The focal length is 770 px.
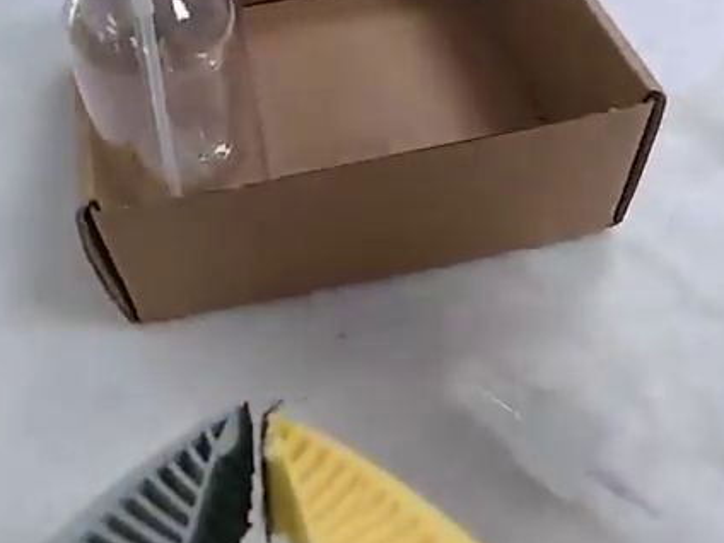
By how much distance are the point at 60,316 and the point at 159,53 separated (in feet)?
0.348

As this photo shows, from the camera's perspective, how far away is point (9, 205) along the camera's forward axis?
288mm

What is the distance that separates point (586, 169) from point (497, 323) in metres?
0.054

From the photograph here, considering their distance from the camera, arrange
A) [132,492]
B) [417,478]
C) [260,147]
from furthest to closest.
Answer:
1. [260,147]
2. [417,478]
3. [132,492]

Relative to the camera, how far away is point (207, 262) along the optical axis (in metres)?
0.232

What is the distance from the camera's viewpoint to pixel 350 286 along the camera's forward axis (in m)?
0.256

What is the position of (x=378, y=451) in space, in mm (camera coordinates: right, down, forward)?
(5, 51, 219)

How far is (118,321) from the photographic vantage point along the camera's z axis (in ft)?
0.831

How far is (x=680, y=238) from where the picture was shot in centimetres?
26.2

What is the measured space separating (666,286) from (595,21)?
0.088 meters

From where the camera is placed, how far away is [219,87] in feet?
0.698

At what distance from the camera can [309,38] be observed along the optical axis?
1.127 ft

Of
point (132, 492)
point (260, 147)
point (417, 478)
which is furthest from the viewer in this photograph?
point (260, 147)

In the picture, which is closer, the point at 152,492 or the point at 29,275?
the point at 152,492

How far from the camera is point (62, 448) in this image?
0.741 ft

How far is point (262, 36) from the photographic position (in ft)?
1.131

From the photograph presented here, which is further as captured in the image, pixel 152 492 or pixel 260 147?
pixel 260 147

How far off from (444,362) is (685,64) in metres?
0.172

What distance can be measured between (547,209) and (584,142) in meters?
0.025

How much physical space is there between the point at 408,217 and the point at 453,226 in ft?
0.051

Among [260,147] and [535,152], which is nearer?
[535,152]

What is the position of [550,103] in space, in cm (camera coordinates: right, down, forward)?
(7.0, -6.3, 29.4)

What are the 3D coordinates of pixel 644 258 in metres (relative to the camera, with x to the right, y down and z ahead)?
(0.091, -0.004, 0.257)
